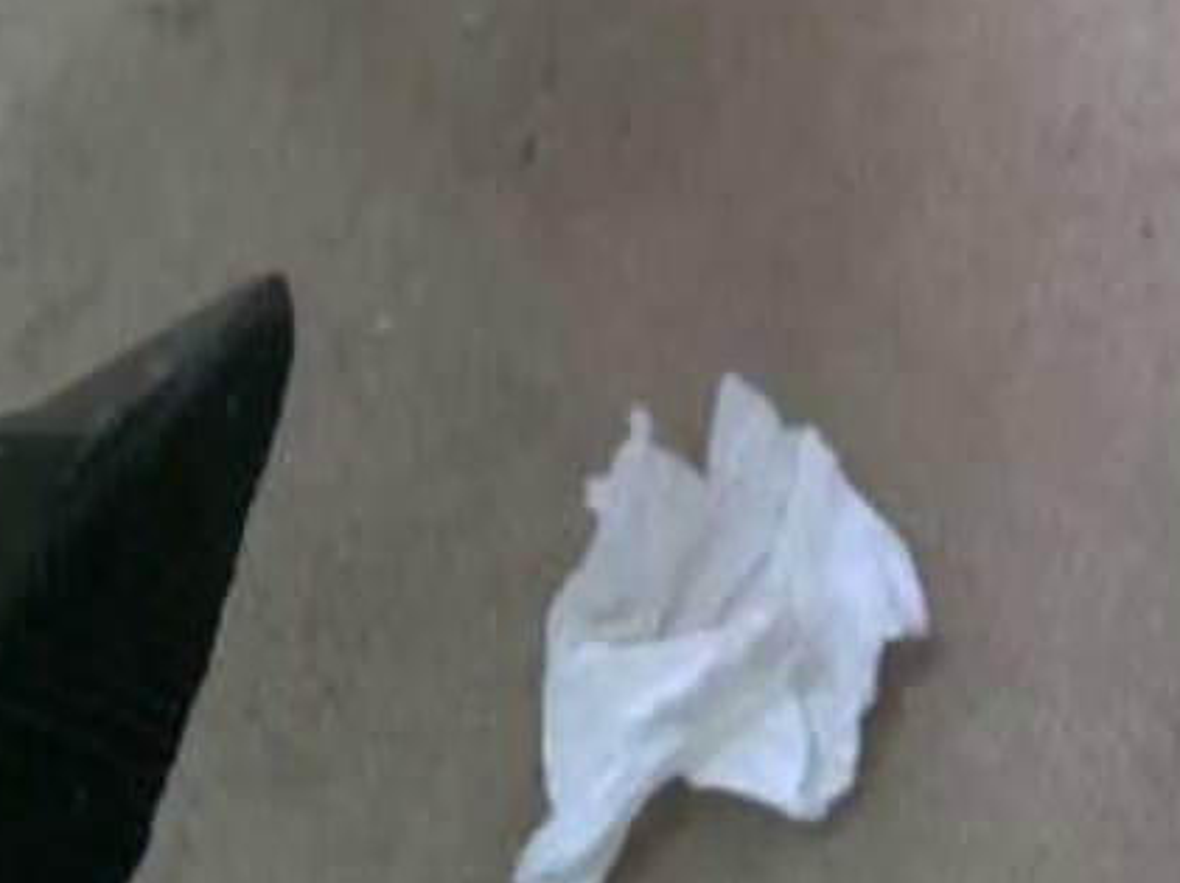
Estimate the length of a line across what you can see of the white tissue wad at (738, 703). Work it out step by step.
Actual size ~ 5.9 cm
Opposite edges: (549, 610), (856, 761)
Apparent size = sqrt((856 - 549)**2 + (761 - 610)**2) = 342 px
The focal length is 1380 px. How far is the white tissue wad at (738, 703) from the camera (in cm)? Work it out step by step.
Distance from the camera = focal length * actual size / apparent size = 1380 * 5.9 / 342 = 23.8 cm
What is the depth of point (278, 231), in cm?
28.8
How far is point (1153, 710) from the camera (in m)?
0.243
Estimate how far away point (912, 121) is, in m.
0.287
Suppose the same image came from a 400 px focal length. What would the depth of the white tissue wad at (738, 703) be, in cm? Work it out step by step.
Distance from the camera = focal length * actual size / apparent size = 400 * 5.9 / 342 = 6.9 cm
